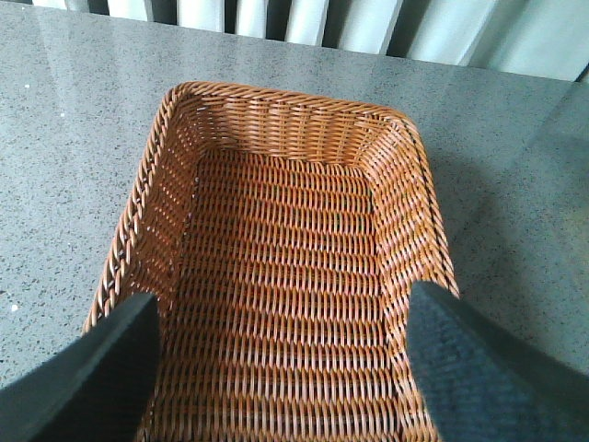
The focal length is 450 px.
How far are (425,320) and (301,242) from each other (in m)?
0.30

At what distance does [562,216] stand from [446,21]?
0.981 feet

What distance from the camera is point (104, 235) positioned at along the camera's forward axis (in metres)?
0.39

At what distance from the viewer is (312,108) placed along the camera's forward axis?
1.463 ft

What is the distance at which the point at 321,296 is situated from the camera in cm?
36.8

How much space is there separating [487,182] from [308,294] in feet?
0.88

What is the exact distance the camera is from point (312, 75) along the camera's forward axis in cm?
59.6

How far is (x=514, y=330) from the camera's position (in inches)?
15.42

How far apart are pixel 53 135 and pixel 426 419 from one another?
1.368 ft

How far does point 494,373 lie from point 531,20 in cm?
68.8

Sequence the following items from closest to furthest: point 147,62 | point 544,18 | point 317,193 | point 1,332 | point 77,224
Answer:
point 1,332
point 77,224
point 317,193
point 147,62
point 544,18

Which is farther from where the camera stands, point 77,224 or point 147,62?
point 147,62

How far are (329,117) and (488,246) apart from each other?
202mm

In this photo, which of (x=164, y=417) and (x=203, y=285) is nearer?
(x=164, y=417)

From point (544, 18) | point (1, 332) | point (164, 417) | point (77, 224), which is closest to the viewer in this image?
point (164, 417)

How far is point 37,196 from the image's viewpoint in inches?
15.88

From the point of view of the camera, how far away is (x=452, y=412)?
0.291 feet

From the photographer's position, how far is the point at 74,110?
0.48 m

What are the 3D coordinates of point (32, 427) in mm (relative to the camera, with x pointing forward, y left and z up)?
(61, 36, -31)

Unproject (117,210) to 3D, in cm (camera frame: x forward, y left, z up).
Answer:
(40.6, 15.9, -0.9)

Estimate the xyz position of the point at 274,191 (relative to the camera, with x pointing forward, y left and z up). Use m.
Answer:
(0.436, 0.020, 0.009)

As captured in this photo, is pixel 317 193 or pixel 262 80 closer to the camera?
pixel 317 193

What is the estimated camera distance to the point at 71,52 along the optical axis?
545 mm
